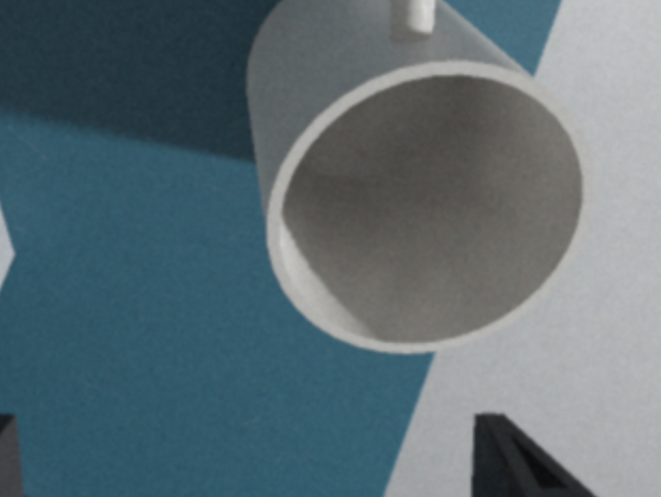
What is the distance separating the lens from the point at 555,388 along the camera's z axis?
152.8 cm

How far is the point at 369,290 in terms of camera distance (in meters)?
0.22

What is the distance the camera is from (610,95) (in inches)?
47.07

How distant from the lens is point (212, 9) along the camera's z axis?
247 millimetres

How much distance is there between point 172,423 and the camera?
344mm

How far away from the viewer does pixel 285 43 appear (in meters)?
0.21

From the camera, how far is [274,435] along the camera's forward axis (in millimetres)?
358

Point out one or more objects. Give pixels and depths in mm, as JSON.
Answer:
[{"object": "mug", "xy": [416, 161], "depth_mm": 281}]
